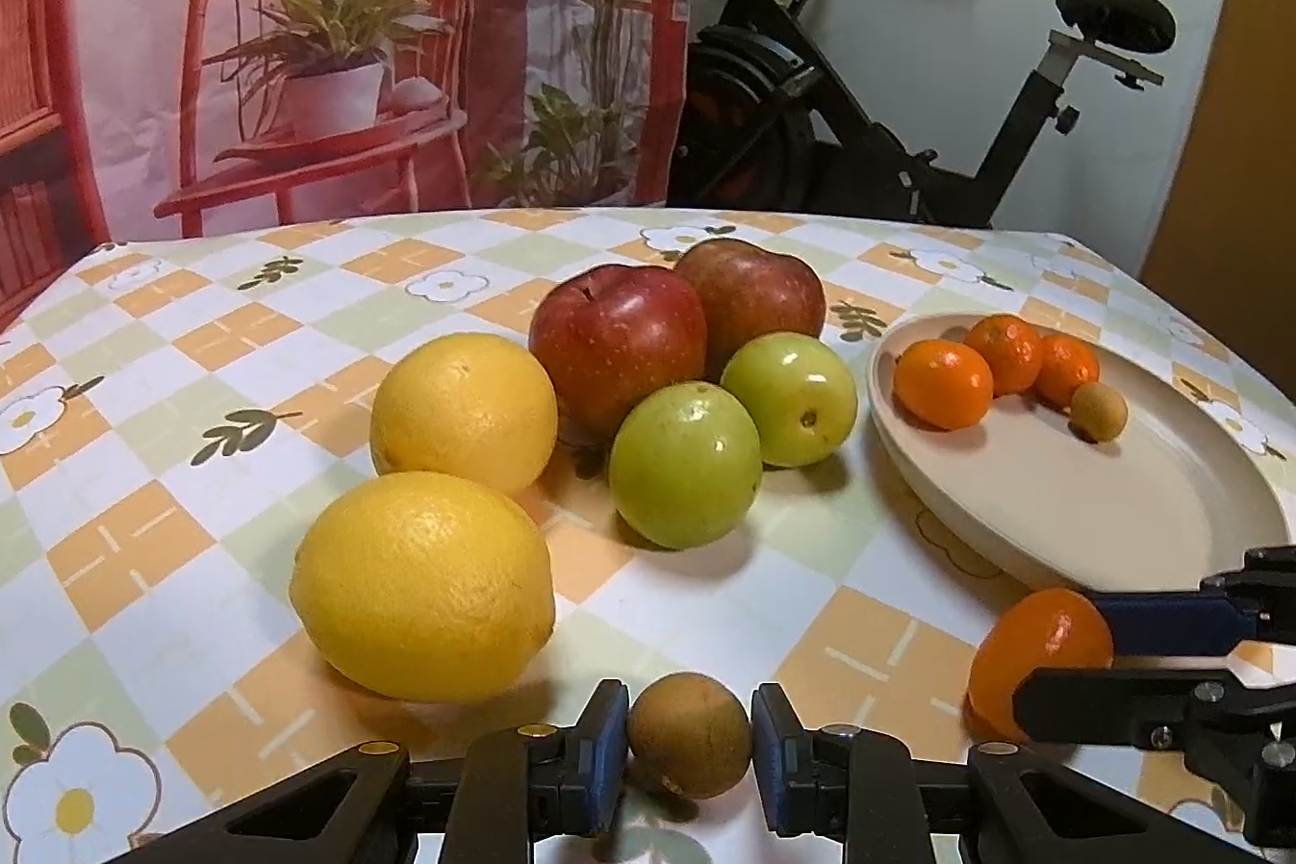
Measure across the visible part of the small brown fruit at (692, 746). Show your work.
Actual size ≈ 2.9 cm
Edge pixels: (676, 673), (704, 799)
Size in the image = √((704 - 676)² + (799 - 673)²) = 129 px
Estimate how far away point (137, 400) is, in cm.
25.4
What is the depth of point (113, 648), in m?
0.17
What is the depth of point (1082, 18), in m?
0.77
